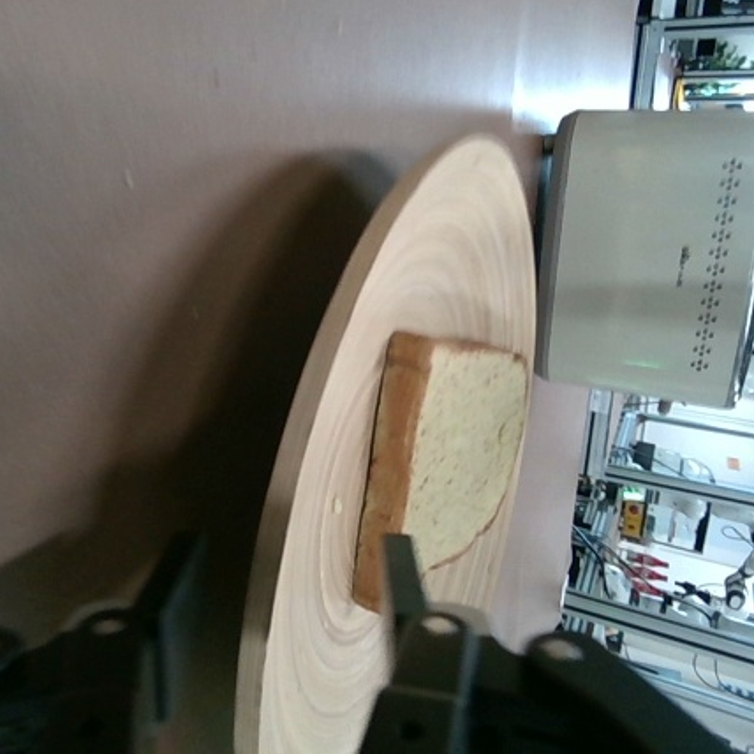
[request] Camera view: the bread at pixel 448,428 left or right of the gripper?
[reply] right
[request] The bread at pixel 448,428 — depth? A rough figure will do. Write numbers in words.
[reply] two hundred ninety-one millimetres
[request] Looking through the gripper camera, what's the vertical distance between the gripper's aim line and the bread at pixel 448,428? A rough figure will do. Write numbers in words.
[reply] up by thirteen millimetres
